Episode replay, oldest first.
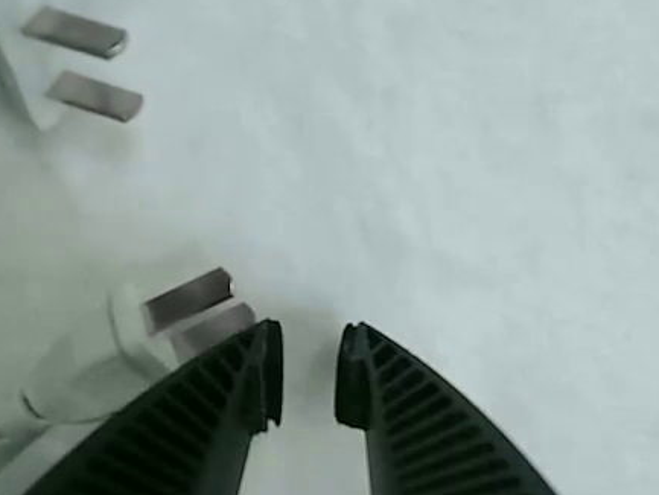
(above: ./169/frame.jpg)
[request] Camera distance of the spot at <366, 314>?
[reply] Estimated at 14.7 cm.
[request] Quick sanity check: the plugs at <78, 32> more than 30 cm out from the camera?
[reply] no
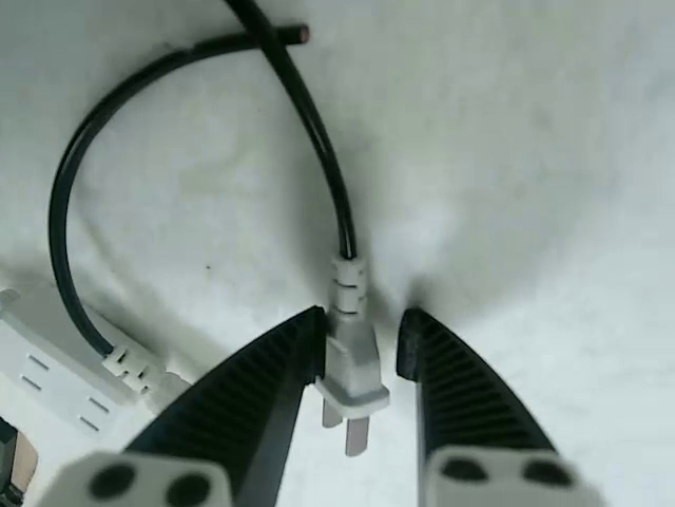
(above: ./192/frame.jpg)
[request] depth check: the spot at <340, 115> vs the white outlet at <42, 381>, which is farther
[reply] I'd go with the white outlet at <42, 381>.
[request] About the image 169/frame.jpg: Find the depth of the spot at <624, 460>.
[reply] Close to 15.2 cm.
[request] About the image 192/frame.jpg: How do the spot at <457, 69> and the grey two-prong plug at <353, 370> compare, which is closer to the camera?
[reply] The spot at <457, 69> is closer.
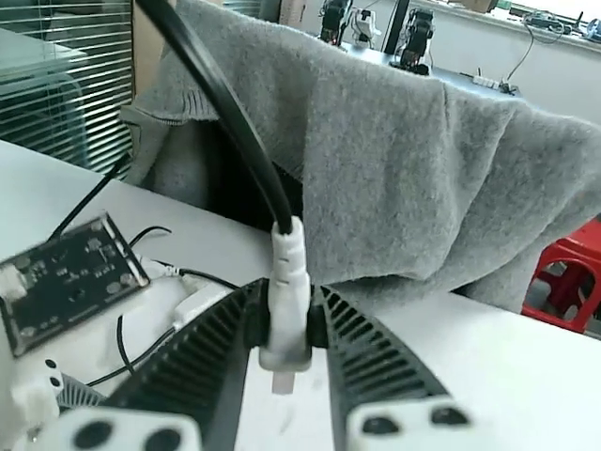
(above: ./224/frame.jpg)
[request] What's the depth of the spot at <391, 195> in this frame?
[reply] It's roughly 37.7 cm from the lens.
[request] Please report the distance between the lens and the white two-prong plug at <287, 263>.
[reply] Approximately 11.6 cm.
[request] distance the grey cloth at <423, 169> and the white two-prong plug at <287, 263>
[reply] Best guess: 27.5 cm.
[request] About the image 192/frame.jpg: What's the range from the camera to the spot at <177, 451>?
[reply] 8.3 cm from the camera.
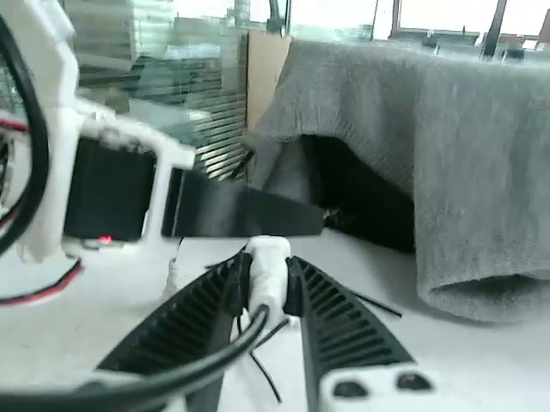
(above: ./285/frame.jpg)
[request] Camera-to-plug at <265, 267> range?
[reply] Maybe 12.4 cm.
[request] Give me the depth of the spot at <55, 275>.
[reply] Approximately 40.9 cm.
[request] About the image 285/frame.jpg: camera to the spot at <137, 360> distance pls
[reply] 8.3 cm, roughly.
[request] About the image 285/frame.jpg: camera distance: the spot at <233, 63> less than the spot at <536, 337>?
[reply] no
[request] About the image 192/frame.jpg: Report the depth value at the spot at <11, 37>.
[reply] It's about 11.9 cm away.
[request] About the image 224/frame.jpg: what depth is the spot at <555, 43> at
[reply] Approximately 227.6 cm.
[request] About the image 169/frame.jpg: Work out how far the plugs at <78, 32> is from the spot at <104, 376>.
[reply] It's about 6.3 cm.
